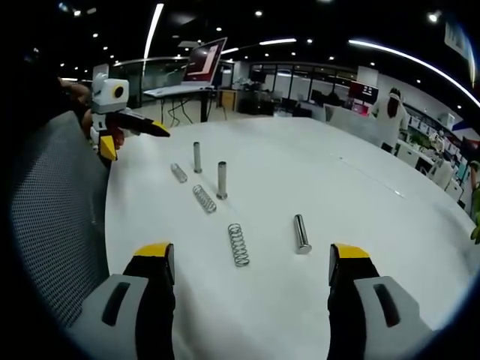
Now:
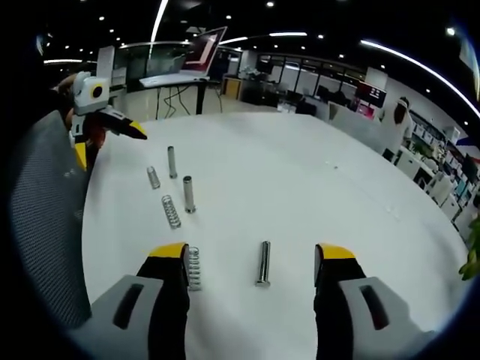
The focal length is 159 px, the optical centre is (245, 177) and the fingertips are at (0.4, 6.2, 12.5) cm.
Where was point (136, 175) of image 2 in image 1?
[159, 172]
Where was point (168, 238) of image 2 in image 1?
[203, 222]
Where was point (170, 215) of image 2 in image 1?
[204, 202]
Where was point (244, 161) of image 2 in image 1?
[260, 156]
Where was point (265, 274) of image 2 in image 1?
[306, 239]
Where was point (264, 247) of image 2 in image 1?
[298, 219]
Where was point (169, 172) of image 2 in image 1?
[194, 167]
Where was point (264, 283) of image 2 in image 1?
[306, 246]
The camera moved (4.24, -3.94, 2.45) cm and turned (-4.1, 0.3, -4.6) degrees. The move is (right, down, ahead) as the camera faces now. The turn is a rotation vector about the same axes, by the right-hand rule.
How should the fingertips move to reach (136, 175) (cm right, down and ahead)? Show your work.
Same point in image 1: (159, 172)
Lens distortion: too large to triangulate
Depth ≈ 25.7 cm
Right of the camera ≈ -21.4 cm
Down from the camera ≈ -0.4 cm
Offset = (right, down, depth) - fingertips = (-21.4, -0.4, 25.7) - (0.4, 6.2, 12.5) = (-21.8, -6.6, 13.2) cm
Would closing now pinch that exact spot? no
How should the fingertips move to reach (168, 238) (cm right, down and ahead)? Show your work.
Same point in image 1: (203, 222)
Lens distortion: too large to triangulate
Depth ≈ 17.5 cm
Right of the camera ≈ -9.9 cm
Down from the camera ≈ 7.9 cm
Offset = (right, down, depth) - fingertips = (-9.9, 7.9, 17.5) - (0.4, 6.2, 12.5) = (-10.3, 1.7, 5.0) cm
Would closing now pinch that exact spot? no
